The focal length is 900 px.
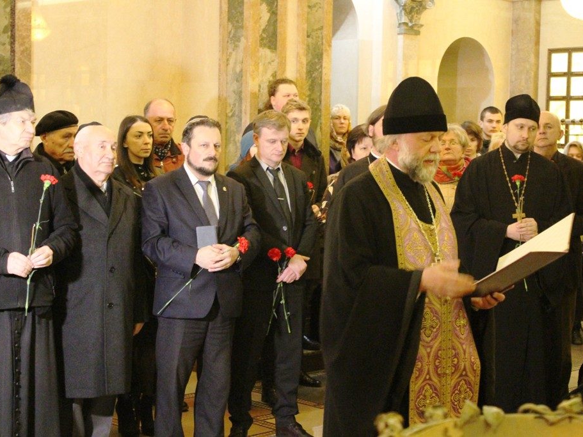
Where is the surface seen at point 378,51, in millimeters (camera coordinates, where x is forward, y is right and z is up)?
(11743, 1137, 2183)

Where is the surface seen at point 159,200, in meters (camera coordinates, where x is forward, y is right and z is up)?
(5.05, -0.74, 0.10)

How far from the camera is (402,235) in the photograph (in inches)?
150

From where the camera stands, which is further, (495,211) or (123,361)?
(495,211)

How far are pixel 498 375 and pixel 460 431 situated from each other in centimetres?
425

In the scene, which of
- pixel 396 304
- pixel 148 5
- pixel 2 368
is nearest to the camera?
pixel 396 304

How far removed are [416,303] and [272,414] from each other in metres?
2.80

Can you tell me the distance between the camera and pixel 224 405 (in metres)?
5.11

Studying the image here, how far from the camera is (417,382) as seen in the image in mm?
3800

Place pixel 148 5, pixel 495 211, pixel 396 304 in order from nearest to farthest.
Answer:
pixel 396 304 → pixel 495 211 → pixel 148 5

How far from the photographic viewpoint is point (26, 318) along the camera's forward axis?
4542mm

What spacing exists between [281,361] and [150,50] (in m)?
3.74

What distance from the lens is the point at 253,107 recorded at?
27.4ft

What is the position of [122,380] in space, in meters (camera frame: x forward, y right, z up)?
(4.90, -0.92, -0.88)

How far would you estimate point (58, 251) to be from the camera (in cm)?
457

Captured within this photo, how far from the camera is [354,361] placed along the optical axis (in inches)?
146

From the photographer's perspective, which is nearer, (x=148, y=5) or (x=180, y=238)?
(x=180, y=238)

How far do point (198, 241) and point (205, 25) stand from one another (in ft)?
13.2

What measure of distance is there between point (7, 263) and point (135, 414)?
1738 millimetres

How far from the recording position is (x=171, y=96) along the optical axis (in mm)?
8477

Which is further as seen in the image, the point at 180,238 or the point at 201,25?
the point at 201,25

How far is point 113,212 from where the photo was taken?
16.4ft

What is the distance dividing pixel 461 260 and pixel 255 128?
158 centimetres
